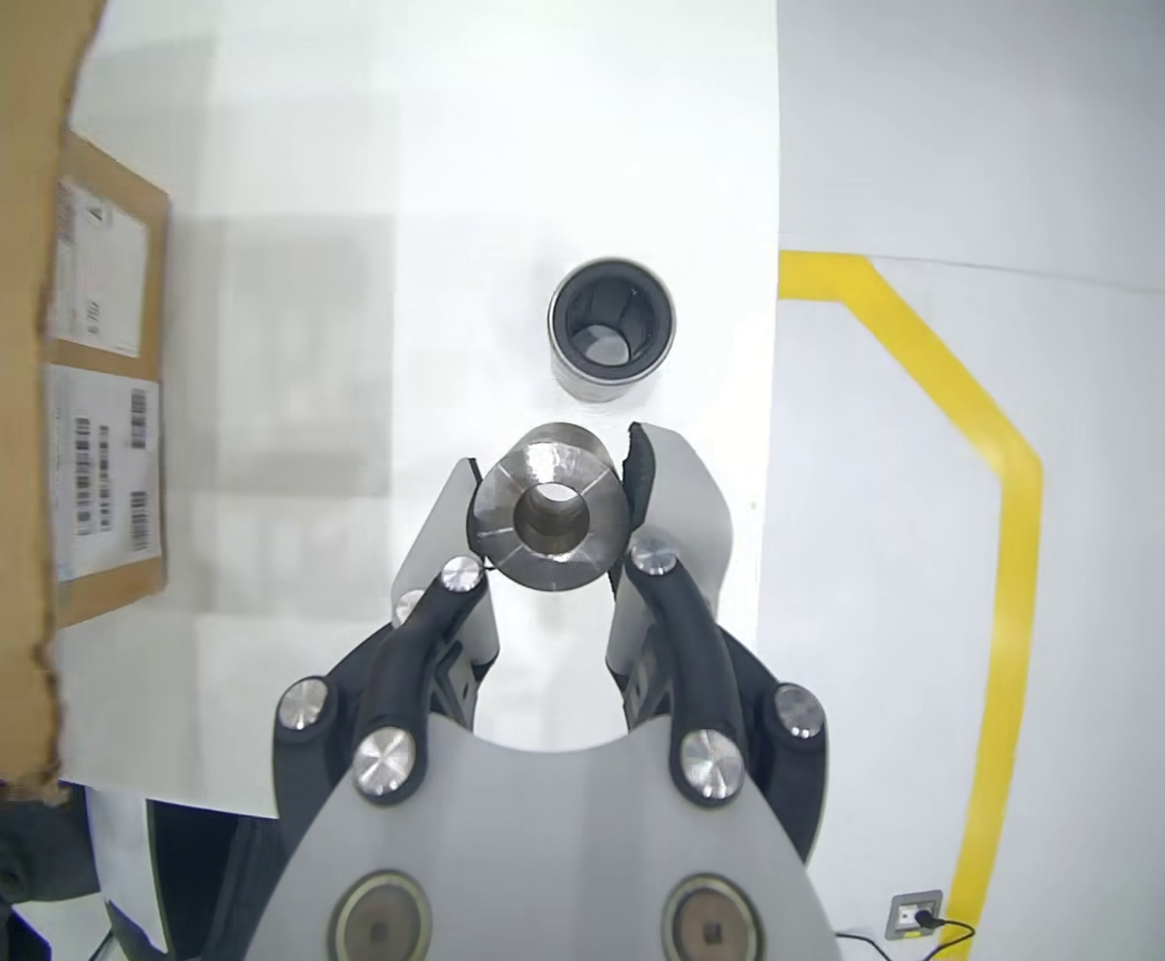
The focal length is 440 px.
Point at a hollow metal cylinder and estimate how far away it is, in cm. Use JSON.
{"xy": [552, 519], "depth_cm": 10.6}
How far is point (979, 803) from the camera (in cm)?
81.7
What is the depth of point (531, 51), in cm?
23.3
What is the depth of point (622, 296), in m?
0.191
